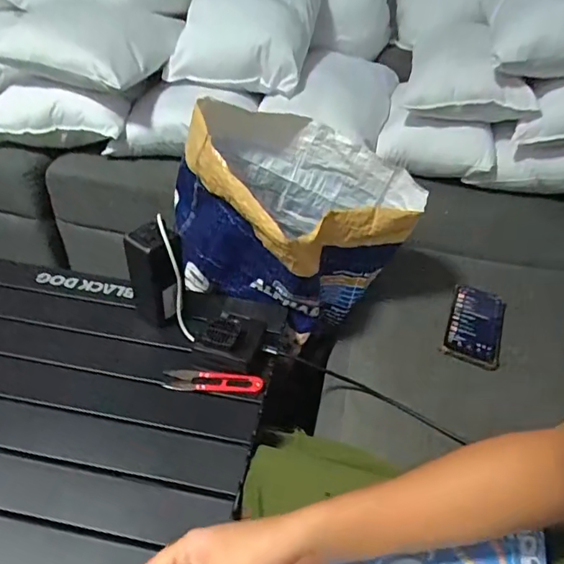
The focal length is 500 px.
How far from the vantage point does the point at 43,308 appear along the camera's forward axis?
70.3cm

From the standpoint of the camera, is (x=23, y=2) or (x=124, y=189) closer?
(x=124, y=189)

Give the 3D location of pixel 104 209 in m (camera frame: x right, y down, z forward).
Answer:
(-0.397, -0.161, 1.107)

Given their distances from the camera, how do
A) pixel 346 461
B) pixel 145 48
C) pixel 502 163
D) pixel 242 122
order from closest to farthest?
pixel 346 461 → pixel 242 122 → pixel 502 163 → pixel 145 48

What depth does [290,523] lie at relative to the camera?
1.213 ft

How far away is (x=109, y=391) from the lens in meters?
0.575

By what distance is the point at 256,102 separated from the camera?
3.786 feet

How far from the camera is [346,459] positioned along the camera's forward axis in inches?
22.55

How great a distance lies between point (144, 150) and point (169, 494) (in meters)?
0.804

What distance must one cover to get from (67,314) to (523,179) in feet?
3.032

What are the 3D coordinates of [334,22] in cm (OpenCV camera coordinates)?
(12.0, -59.3, 113.5)

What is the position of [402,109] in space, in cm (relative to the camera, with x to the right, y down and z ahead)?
(24.8, -35.4, 102.1)

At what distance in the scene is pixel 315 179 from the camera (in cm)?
79.4

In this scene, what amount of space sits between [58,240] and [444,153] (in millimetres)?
961

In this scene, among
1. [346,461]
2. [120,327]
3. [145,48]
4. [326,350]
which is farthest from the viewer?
[145,48]

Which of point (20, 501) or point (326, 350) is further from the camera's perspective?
point (326, 350)

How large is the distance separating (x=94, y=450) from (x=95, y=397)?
66mm

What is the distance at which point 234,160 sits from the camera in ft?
2.581

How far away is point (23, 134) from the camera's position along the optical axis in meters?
1.072

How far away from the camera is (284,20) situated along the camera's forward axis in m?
1.065

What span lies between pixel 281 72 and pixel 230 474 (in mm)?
851

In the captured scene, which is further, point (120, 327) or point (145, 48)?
point (145, 48)

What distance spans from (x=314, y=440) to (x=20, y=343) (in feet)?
1.258
